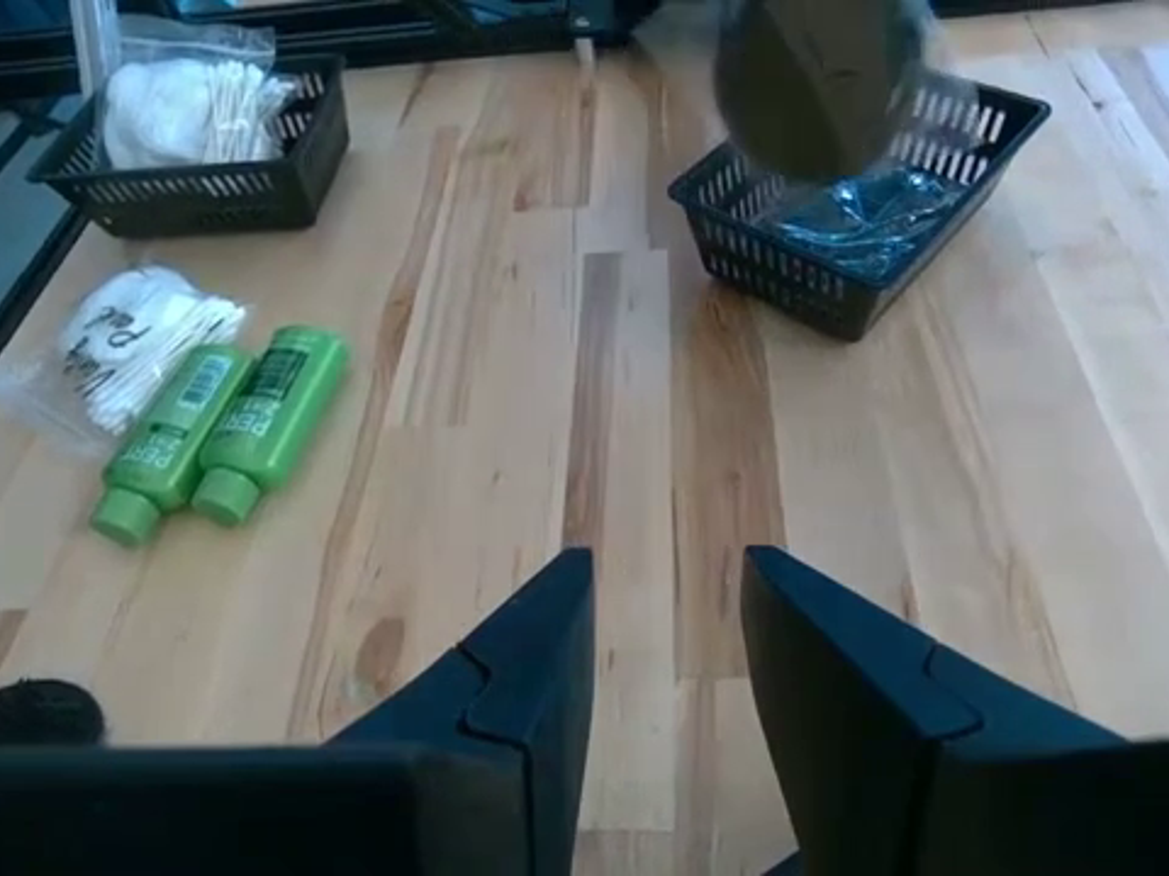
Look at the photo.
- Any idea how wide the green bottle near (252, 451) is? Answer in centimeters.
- 3.9 centimeters
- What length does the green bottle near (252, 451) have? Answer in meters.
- 0.097 meters
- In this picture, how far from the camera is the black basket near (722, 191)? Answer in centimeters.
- 37.7 centimeters
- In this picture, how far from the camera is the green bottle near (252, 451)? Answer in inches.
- 13.0 inches
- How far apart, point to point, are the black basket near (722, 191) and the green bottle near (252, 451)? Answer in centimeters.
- 24.3 centimeters
